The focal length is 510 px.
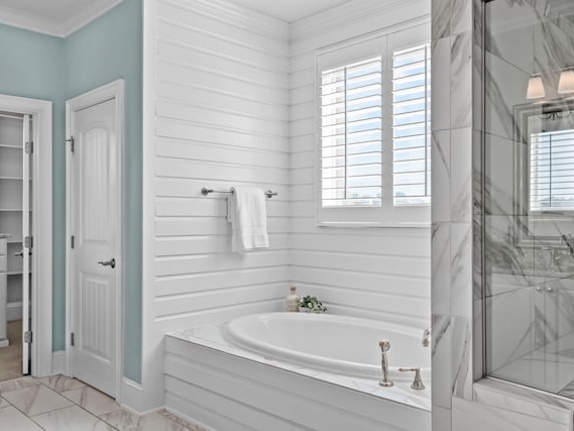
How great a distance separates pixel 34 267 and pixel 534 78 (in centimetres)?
346

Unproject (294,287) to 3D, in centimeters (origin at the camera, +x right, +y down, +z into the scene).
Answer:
(5, 53, 377)

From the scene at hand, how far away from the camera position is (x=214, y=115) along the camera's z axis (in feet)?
11.5

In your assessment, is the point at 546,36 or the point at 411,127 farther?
the point at 411,127

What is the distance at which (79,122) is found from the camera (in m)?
3.75

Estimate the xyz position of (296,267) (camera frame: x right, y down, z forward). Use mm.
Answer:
(70, 408, 3976)

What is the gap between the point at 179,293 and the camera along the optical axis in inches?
129

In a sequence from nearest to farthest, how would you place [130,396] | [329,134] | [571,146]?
[571,146] < [130,396] < [329,134]

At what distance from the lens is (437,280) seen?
180 centimetres

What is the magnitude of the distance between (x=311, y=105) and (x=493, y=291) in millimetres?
2497

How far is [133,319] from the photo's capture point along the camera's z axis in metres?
3.15

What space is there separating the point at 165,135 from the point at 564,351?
2489mm

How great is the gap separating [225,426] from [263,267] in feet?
4.26

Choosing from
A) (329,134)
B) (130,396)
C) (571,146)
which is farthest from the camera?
(329,134)

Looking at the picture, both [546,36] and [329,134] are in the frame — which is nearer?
[546,36]

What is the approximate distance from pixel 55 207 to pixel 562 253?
342cm

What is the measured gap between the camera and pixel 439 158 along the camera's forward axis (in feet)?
5.89

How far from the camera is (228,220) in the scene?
139 inches

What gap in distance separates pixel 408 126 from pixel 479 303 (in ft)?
5.82

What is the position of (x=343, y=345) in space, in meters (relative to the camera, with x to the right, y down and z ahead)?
(0.37, 0.85, 3.33)

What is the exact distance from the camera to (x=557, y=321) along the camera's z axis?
153 cm

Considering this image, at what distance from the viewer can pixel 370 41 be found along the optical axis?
137 inches

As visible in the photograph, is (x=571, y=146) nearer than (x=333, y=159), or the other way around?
(x=571, y=146)
